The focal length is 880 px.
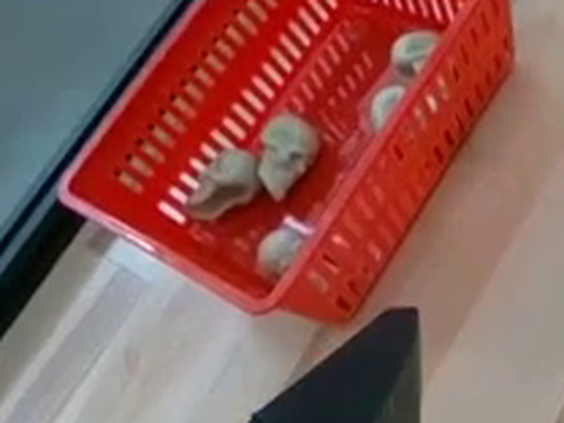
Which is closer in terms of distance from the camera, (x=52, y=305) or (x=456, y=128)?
(x=456, y=128)

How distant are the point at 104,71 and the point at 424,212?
1.654 meters

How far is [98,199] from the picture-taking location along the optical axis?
0.335 meters

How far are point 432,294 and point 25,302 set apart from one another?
18.7 cm

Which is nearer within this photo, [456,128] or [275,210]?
[456,128]

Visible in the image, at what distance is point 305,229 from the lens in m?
0.328

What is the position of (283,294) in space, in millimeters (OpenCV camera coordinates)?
(2, 24, 263)

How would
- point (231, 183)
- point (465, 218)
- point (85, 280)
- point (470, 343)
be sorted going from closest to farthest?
point (470, 343) → point (465, 218) → point (231, 183) → point (85, 280)

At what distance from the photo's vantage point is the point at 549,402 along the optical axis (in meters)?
0.264

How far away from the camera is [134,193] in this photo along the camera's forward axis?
0.349 m

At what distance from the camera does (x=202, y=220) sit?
362 mm

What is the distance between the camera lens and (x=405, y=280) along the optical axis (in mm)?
311

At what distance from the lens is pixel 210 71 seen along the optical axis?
35.5cm

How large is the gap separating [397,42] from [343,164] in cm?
5.2

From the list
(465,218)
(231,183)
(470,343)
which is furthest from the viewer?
(231,183)

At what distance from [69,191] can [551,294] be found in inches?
6.78

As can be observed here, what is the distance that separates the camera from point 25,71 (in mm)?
2035

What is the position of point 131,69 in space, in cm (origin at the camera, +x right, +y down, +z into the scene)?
(-6.5, -6.4, 41.3)

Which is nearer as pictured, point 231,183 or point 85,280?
point 231,183

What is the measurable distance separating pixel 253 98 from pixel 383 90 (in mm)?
64

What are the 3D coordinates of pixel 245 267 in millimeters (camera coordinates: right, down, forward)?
(-12, 21, 342)

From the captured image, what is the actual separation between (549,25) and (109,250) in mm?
206

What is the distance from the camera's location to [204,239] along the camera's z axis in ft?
1.174
